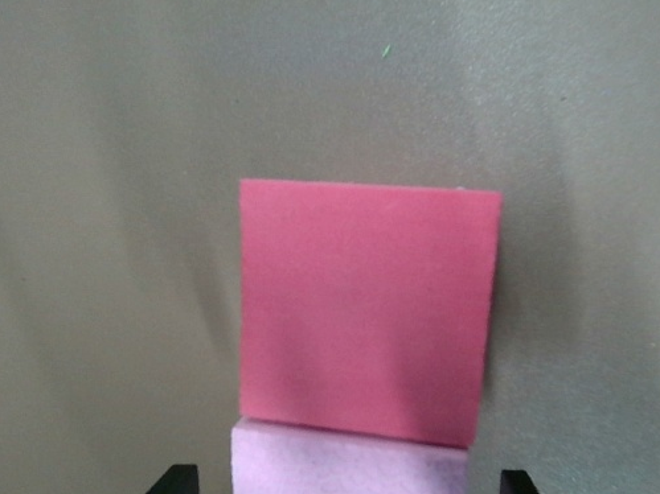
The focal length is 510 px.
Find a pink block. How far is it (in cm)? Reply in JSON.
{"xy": [368, 279], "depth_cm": 11.6}
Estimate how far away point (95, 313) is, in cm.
20.1
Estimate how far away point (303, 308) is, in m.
0.12
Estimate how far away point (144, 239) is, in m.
0.19
